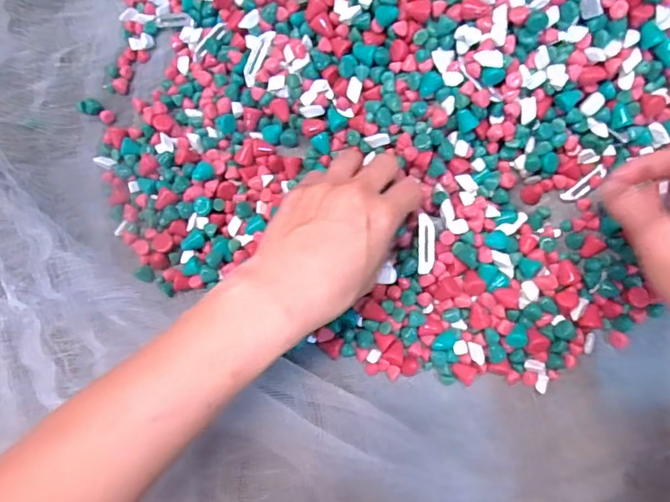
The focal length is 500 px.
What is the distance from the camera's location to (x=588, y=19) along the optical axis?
1.009ft

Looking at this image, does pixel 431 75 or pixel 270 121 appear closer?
pixel 431 75

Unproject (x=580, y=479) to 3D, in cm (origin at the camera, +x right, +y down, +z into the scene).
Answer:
(16.5, 15.4, 33.7)

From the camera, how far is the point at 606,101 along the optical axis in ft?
1.088

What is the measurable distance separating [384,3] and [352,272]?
0.188 m

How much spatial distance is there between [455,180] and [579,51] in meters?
0.110

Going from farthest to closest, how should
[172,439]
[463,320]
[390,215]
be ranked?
[463,320] > [390,215] > [172,439]

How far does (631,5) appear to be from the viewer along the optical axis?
0.981ft

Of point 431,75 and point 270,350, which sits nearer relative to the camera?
point 270,350

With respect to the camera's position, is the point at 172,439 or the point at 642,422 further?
the point at 642,422

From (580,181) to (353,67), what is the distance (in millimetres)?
180

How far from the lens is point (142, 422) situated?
228mm

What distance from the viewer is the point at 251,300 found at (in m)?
0.247

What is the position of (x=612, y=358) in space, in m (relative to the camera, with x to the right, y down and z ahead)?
(0.191, 0.074, 0.345)

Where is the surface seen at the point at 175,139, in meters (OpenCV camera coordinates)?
(-0.120, -0.084, 0.375)

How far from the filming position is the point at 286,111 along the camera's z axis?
0.363 m

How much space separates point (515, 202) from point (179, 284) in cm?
24.8

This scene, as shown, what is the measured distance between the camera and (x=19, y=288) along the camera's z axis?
334 mm

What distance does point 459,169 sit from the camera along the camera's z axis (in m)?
0.348

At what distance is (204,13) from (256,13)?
0.151 feet

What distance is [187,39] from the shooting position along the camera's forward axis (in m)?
0.378

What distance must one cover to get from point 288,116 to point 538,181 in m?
0.185

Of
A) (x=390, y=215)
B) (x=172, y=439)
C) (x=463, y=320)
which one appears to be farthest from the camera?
(x=463, y=320)
